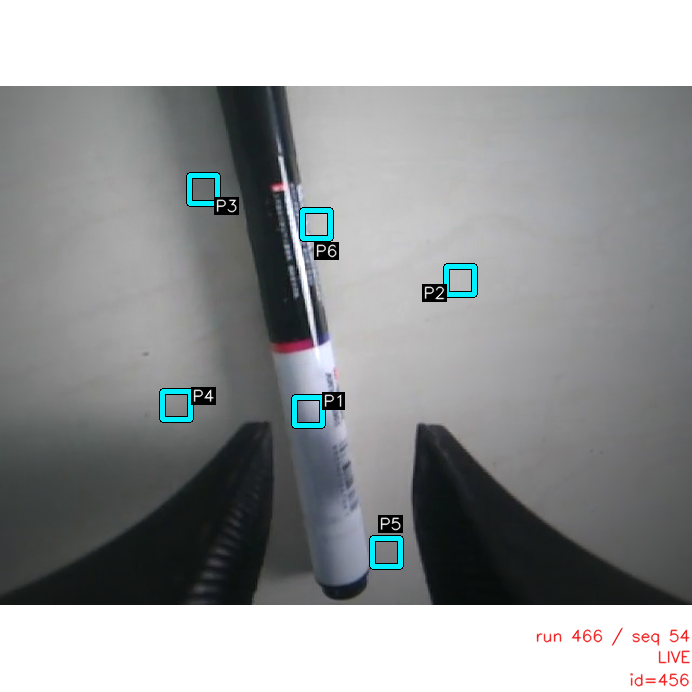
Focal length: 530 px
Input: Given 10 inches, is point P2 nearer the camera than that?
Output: Yep.
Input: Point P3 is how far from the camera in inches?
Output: 5.1 inches.
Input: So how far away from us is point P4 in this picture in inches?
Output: 5.5 inches.
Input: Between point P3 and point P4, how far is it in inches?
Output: 2.2 inches.
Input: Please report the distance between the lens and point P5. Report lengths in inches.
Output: 6.0 inches.
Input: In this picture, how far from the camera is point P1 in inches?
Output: 5.1 inches.
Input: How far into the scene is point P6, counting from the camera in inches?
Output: 5.3 inches.
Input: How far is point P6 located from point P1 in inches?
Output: 1.8 inches.
